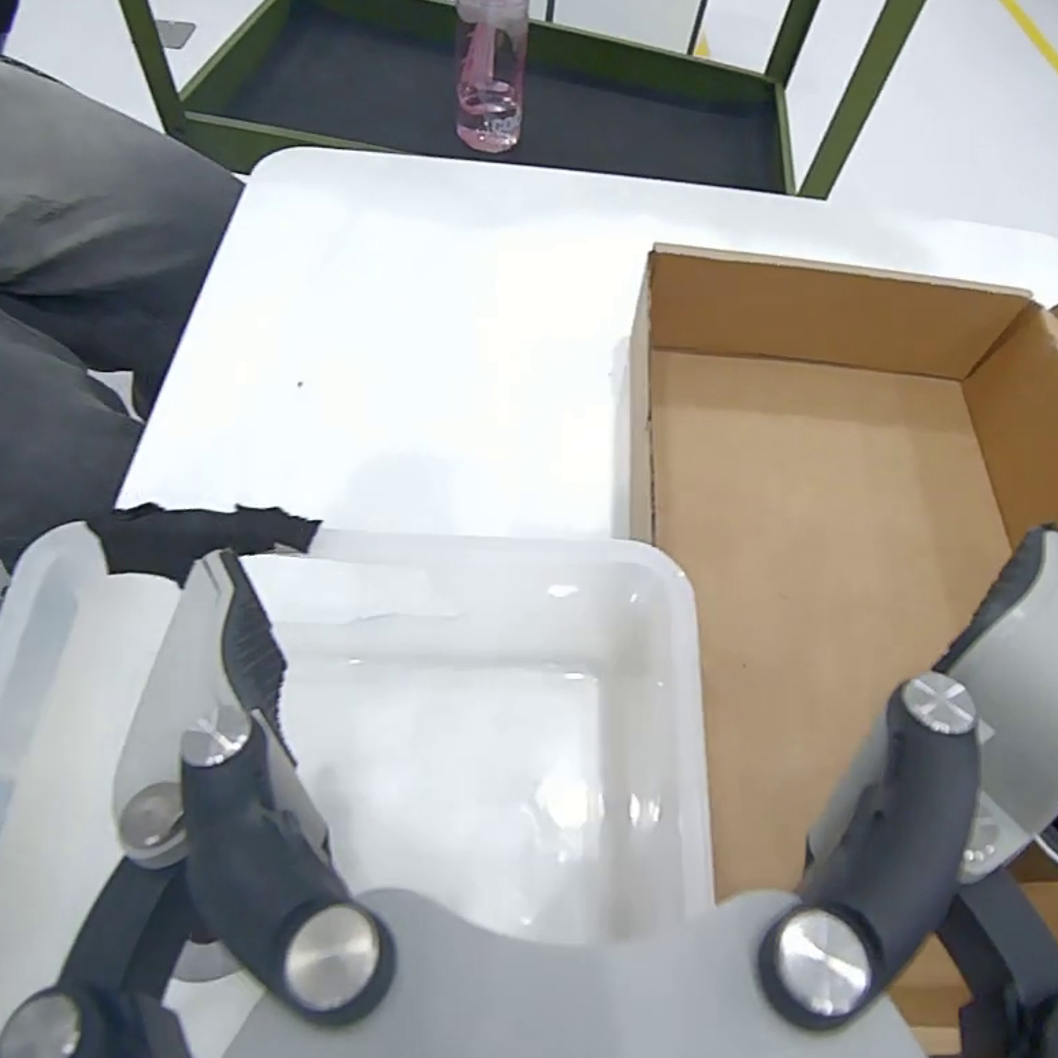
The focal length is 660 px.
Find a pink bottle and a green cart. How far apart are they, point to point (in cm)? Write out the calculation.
Pink bottle: at (496, 34), depth ≈ 65.7 cm
Green cart: at (630, 121), depth ≈ 81.2 cm
Offset in the image plane ≈ 14.4 cm
Depth offset = 81.2 − 65.7 = 15.5 cm
Total distance = √(offset in the image plane² + depth offset²) = √(14.4² + 15.5²) = 21.2 cm
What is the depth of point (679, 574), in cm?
20.5
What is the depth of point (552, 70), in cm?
85.0
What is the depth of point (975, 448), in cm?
36.7
